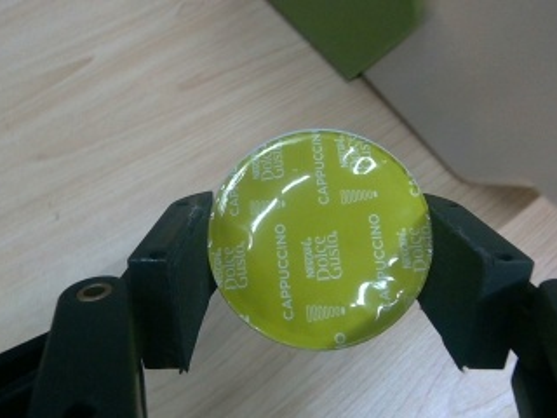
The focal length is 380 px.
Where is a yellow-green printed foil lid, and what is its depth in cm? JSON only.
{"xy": [319, 244], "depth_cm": 7.8}
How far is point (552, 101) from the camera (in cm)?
14.0
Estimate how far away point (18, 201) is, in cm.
20.3
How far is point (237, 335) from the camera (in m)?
0.179
